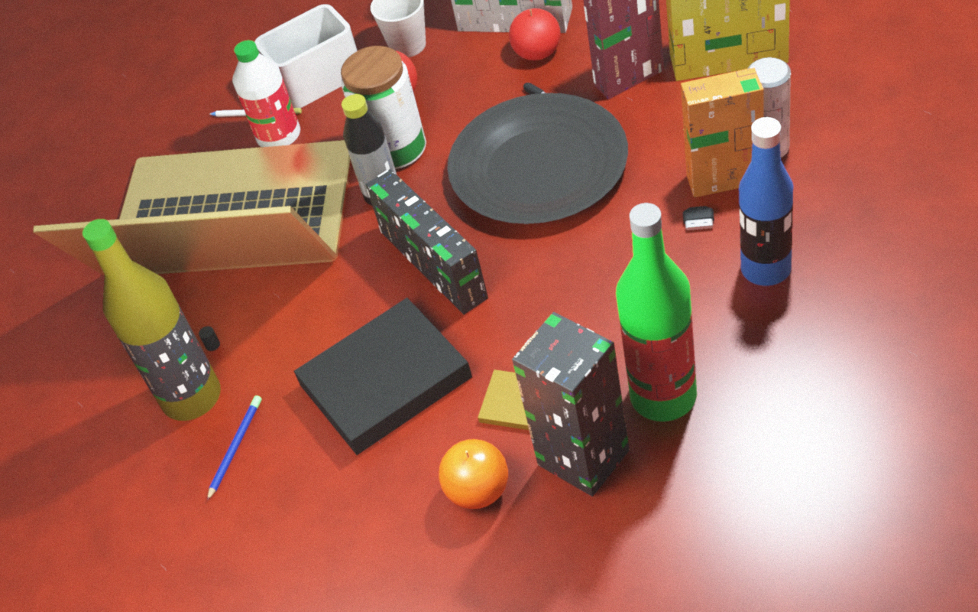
[INFO] the spot at pixel <506, 365> range from camera: 1.60m
[INFO] the bin seen at <309, 53> depth (from camera): 1.89m
[INFO] closer: the box seen at <428, 241> or the cup seen at <401, 24>: The box
[INFO] the bottle seen at <765, 209> camera distance: 1.51m
[INFO] straight-line distance the cup seen at <401, 24> to the box seen at <428, 241>: 0.44m
[INFO] the spot at pixel <600, 193> camera depth: 1.72m
[INFO] Distance (the bin seen at <309, 53>, the bottle seen at <765, 209>): 0.72m
